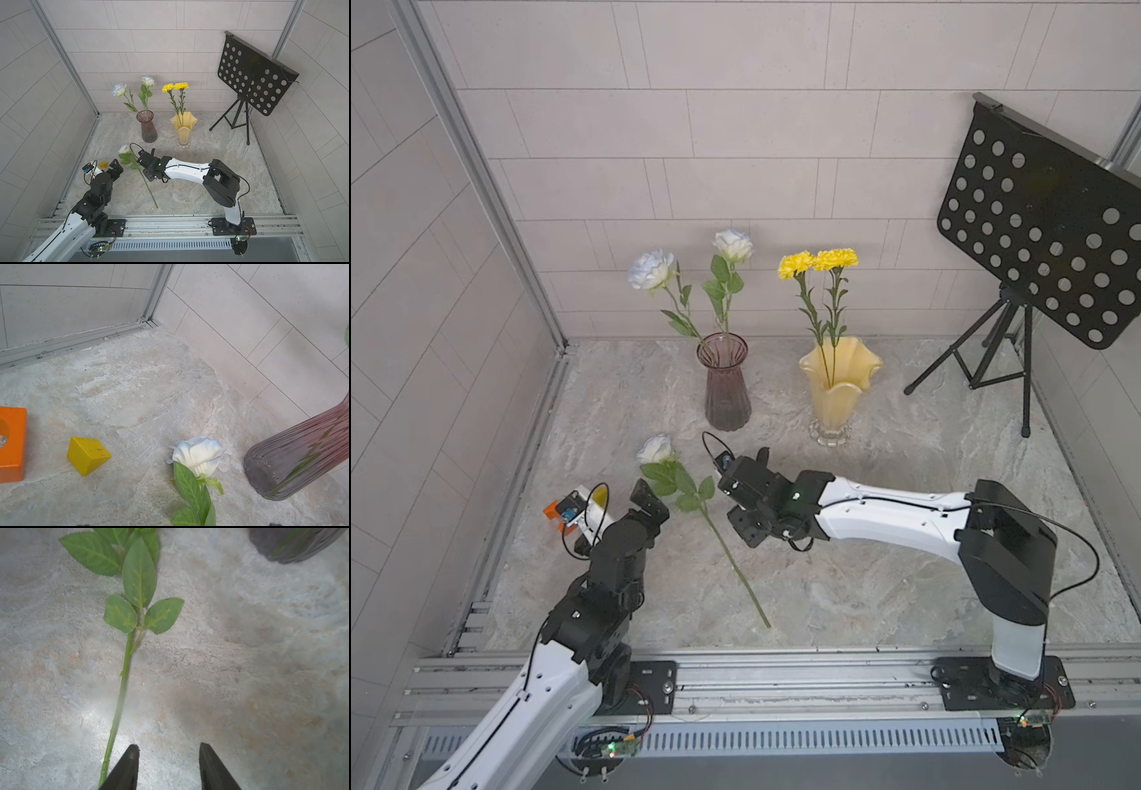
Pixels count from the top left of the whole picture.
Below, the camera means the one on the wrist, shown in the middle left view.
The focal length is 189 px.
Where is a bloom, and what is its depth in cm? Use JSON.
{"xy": [196, 452], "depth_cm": 23.9}
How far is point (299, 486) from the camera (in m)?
0.306
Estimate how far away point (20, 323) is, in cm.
28.3
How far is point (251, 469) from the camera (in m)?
0.336
